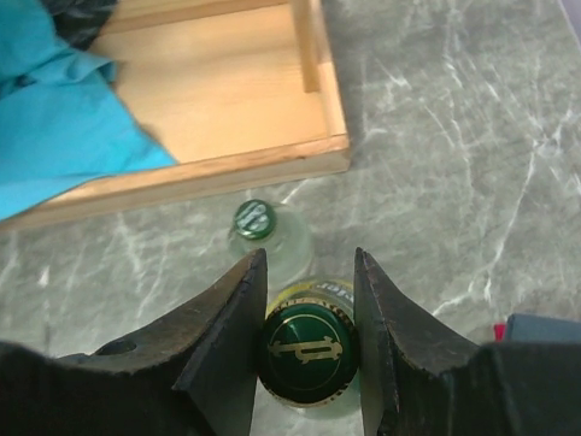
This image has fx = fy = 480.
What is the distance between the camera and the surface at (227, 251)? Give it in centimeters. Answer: 47.4 cm
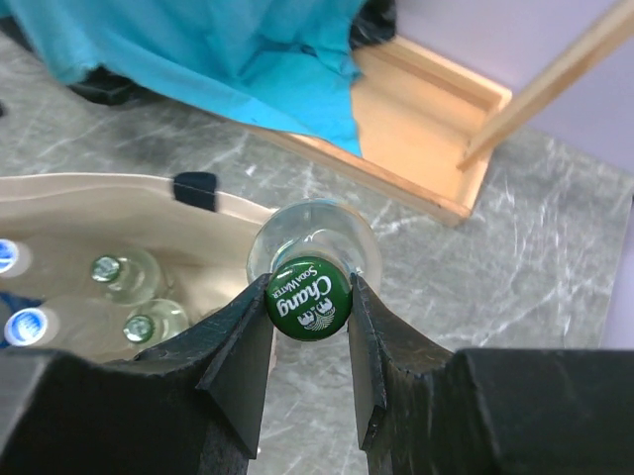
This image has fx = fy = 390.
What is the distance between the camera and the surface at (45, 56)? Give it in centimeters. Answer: 38.5 cm
